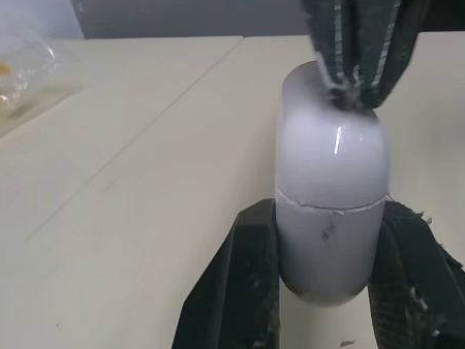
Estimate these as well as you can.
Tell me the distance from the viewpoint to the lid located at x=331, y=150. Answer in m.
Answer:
0.066
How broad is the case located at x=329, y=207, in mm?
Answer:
20
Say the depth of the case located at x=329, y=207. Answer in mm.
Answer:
67
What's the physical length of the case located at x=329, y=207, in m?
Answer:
0.038
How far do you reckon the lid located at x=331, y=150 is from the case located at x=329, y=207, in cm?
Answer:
0.9
